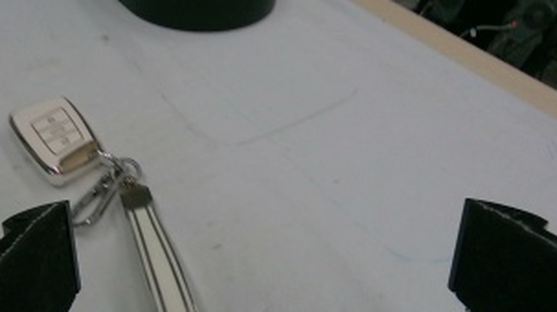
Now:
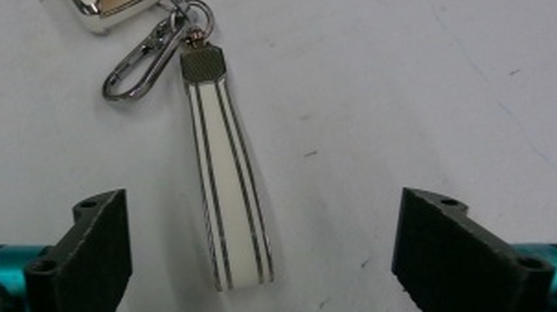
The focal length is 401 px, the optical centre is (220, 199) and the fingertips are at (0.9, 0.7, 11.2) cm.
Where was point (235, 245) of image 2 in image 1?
[172, 308]
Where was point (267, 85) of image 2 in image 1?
[182, 207]
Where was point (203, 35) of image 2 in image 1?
[134, 180]
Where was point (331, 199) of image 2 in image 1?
[235, 273]
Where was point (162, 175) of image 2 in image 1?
[113, 275]
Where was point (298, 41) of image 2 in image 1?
[199, 177]
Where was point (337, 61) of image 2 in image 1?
[226, 187]
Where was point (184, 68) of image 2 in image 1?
[124, 201]
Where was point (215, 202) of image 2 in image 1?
[155, 280]
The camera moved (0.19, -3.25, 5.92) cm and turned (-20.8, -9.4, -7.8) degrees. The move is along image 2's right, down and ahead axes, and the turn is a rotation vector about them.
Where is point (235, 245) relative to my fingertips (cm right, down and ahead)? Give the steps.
Match in image 1: (172, 308)
Lens distortion: small
Corrected for the turn = (172, 308) rotated by (20.8, 9.4, 7.8) degrees = (235, 157)
Shift in y = 157 - 245 = -88 px
Pixels from centre = 157 - 199 = -42 px
Depth = (focal length × move down - pixels from centre × move ahead) / shift = (401 × (-3.25) - (-42) × 5.92) / (-88) = (-1303.25 - (-248.64)) / (-88) = -1054.61 / (-88) = 12.0 cm
Right of the camera = (x - centre x) × depth / focal length = (235 - 220) × 12.0 / 401 = 0.4 cm
Down from the camera = (y - centre y) × depth / focal length = (245 - 199) × 12.0 / 401 = 1.4 cm
From the fingertips = (right, down, depth) - fingertips = (0.4, 1.4, 12.0) - (0.9, 0.7, 11.2) = (-0.5, 0.7, 0.8) cm
Would closing now pinch that exact spot? yes
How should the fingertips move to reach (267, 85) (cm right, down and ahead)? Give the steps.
Match in image 1: (182, 207)
Lens distortion: small
Corrected for the turn = (182, 207) rotated by (20.8, 9.4, 7.8) degrees = (258, 55)
Shift in y = 55 - 85 = -30 px
Pixels from centre = 55 - 199 = -144 px
Depth = (focal length × move down - pixels from centre × move ahead) / shift = (401 × (-3.25) - (-144) × 5.92) / (-30) = (-1303.25 - (-852.48)) / (-30) = -450.77 / (-30) = 15.0 cm
Right of the camera = (x - centre x) × depth / focal length = (267 - 220) × 15.0 / 401 = 1.8 cm
Down from the camera = (y - centre y) × depth / focal length = (85 - 199) × 15.0 / 401 = -4.3 cm
From the fingertips = (right, down, depth) - fingertips = (1.8, -4.3, 15.0) - (0.9, 0.7, 11.2) = (0.9, -5.0, 3.8) cm
Would closing now pinch that exact spot? no
